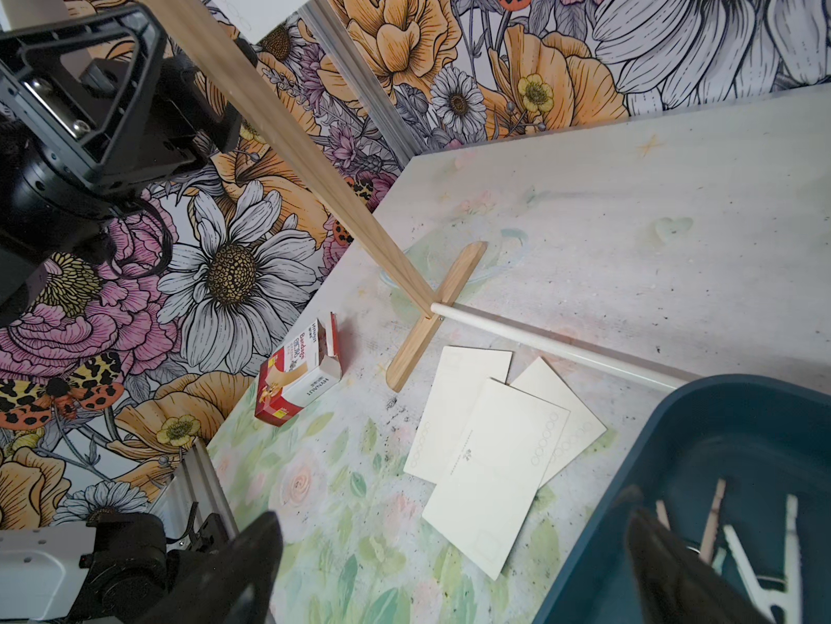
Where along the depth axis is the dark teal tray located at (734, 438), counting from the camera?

It's about 23.9cm away.

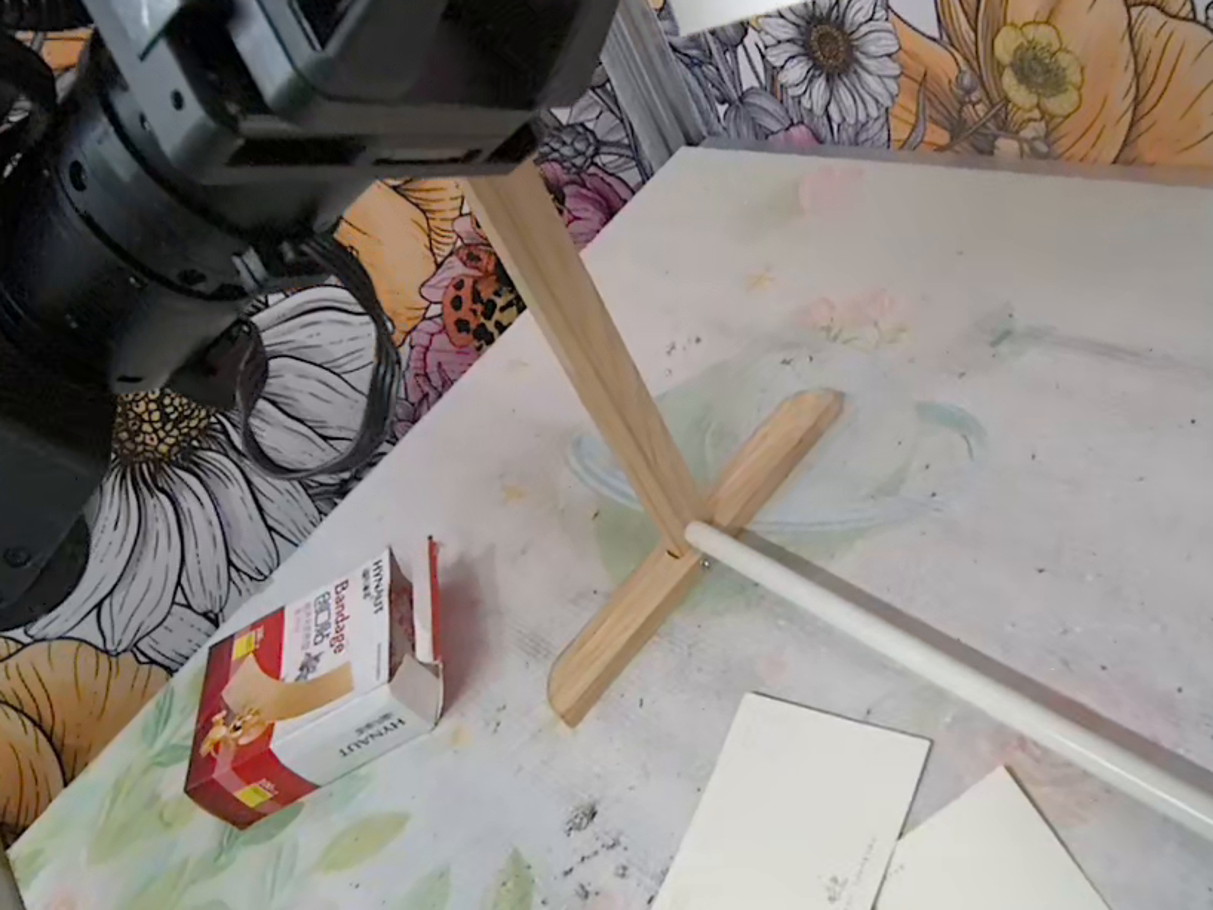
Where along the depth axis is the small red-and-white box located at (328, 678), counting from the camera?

It's about 54.1cm away.

